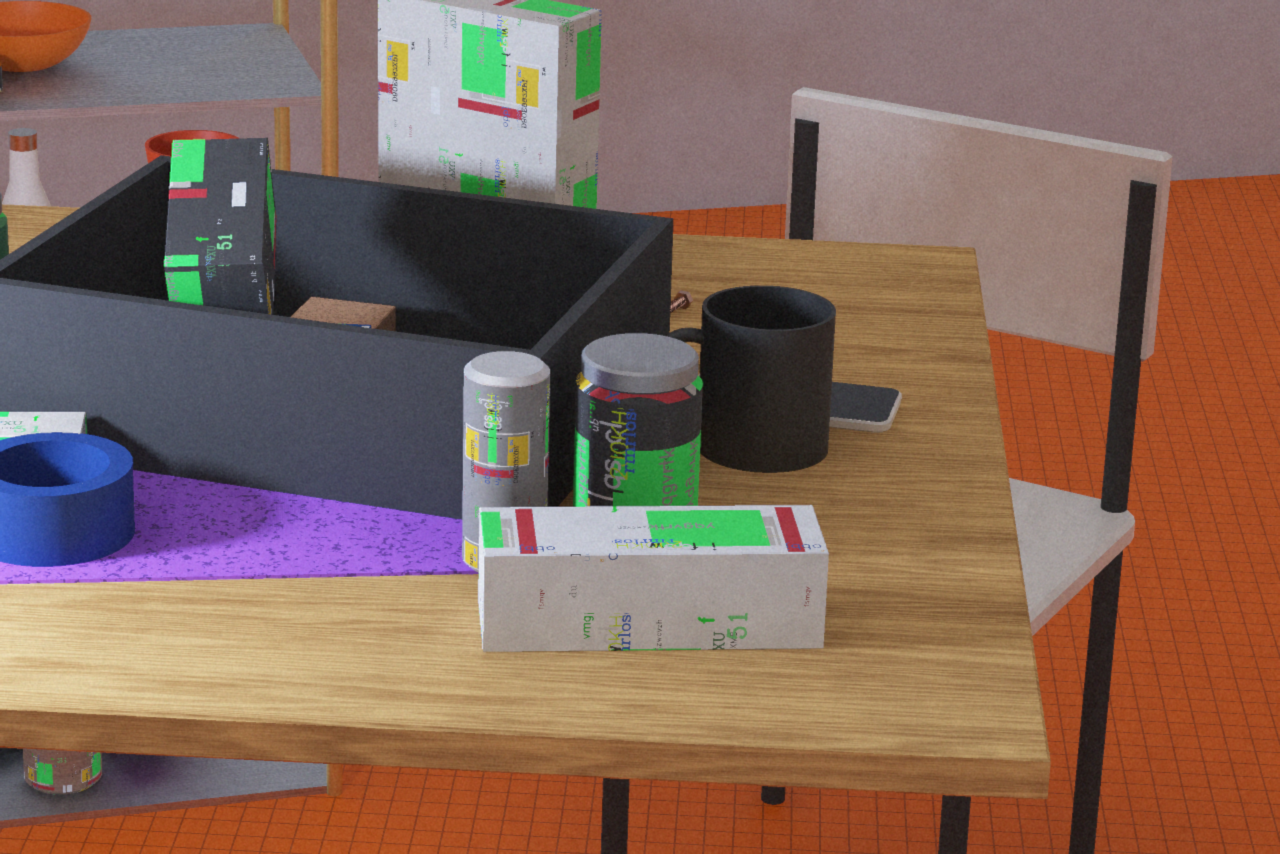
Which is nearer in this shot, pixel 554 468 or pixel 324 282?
pixel 554 468

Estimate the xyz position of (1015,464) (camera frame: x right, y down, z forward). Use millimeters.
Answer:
(550, 55, 4652)

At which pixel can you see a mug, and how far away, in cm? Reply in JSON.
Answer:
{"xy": [765, 377], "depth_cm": 213.2}

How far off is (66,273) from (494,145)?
0.40 metres

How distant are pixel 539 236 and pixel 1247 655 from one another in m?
2.02

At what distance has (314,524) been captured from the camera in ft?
6.73

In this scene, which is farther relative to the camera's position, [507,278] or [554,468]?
[507,278]

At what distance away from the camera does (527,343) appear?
7.645 ft

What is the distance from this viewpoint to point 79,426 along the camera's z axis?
2085 mm

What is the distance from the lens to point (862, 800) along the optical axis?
3.69m

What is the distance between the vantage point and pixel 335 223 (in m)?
2.34

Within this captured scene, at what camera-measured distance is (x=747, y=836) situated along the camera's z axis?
3.61m

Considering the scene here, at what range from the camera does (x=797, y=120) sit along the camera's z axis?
337.9cm

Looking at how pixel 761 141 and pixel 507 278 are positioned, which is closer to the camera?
pixel 507 278

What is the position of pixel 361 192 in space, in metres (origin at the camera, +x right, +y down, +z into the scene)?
(-0.204, -0.172, 2.326)

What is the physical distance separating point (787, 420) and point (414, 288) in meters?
0.34

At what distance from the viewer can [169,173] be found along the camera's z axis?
2.37 metres

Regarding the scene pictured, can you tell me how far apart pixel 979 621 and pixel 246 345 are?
1.668 feet

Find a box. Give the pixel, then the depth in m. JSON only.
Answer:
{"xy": [490, 98], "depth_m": 2.471}
